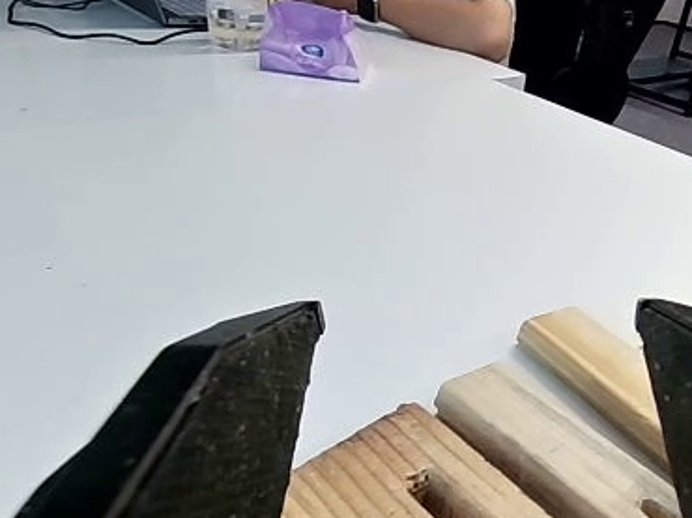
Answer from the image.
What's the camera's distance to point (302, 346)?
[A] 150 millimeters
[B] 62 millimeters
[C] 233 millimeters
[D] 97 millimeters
D
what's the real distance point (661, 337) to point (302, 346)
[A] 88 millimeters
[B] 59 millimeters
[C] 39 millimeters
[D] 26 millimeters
B
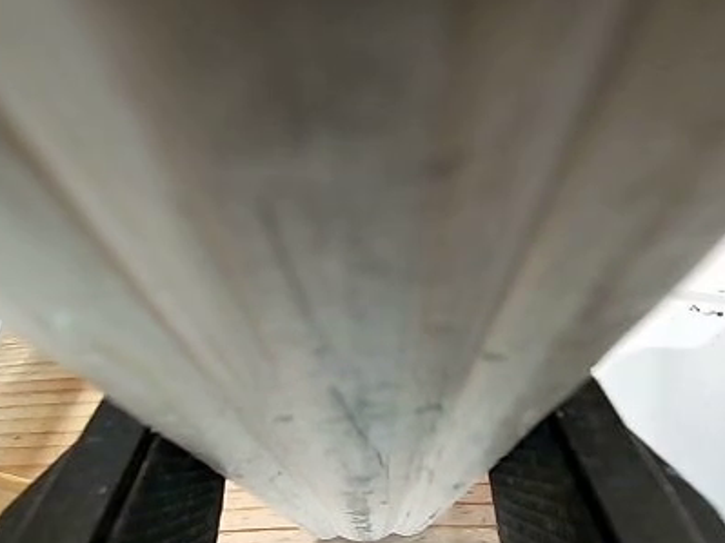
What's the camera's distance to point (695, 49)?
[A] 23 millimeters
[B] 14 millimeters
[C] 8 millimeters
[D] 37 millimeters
D
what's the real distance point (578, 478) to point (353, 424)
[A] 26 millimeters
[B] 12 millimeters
A
